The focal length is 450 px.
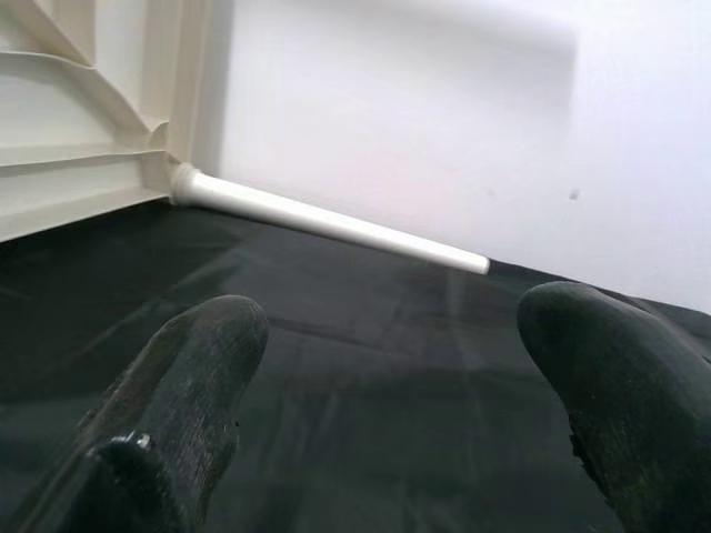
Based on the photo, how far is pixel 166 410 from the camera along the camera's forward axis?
0.06 meters

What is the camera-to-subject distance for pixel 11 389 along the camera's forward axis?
0.20 m

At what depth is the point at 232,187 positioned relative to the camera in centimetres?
54.2

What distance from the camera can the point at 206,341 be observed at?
0.07 meters

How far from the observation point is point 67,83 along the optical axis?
13.05 inches

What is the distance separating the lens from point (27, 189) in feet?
1.04

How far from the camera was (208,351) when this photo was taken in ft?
0.24

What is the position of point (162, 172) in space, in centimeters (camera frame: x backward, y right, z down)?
(-48.0, -20.6, -8.9)

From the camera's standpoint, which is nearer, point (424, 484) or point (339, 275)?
point (424, 484)

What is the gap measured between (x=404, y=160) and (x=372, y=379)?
0.34m

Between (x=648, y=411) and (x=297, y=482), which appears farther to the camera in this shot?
(x=297, y=482)

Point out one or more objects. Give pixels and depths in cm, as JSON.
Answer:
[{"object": "white wall", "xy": [444, 123], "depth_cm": 54.3}]

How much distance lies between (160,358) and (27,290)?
0.28 meters

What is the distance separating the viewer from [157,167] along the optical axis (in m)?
0.47

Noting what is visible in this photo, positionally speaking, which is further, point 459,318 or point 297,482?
point 459,318

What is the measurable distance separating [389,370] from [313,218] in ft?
0.97

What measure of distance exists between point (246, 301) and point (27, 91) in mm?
311

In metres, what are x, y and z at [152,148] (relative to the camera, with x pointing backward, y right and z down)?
(-0.454, -0.205, -0.109)
